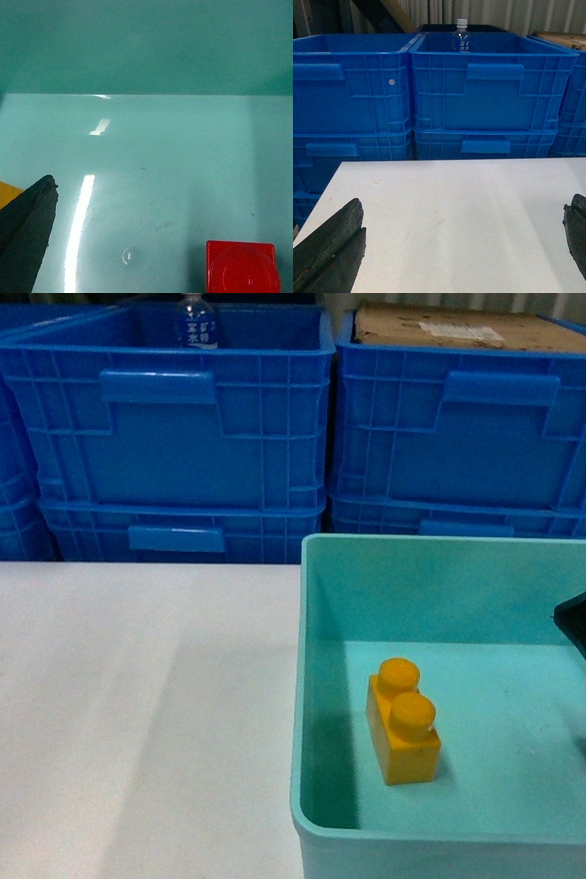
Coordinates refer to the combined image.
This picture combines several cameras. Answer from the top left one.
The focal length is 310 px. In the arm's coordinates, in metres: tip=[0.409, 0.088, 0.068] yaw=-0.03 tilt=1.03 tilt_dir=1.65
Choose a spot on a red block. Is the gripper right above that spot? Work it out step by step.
Red block: at (243, 267)
Going straight down, the gripper lands at: (200, 231)
Error right in the picture: about 0.019 m
Error up in the picture: about -0.022 m
Picture right, in the arm's axes = (cos(yaw), sin(yaw)) = (cos(-0.03), sin(-0.03)) = (1.000, -0.030)
Picture up, in the arm's axes = (-sin(yaw), cos(yaw)) = (0.030, 1.000)
Move = error right * picture right + error up * picture up = 0.019 * (1.000, -0.030) + (-0.022) * (0.030, 1.000) = (0.018, -0.023) m
Goal = tip + move = (0.409, 0.088) + (0.018, -0.023) = (0.427, 0.065) m
Length of the move = sqrt(0.018^2 + (-0.023)^2) = 0.029 m
Lined up (within 0.02 m)? 0.029 >= 0.02, so no
